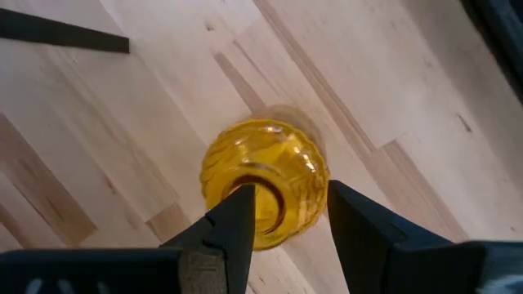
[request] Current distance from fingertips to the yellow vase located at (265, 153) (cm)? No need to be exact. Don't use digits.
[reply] Two centimetres.
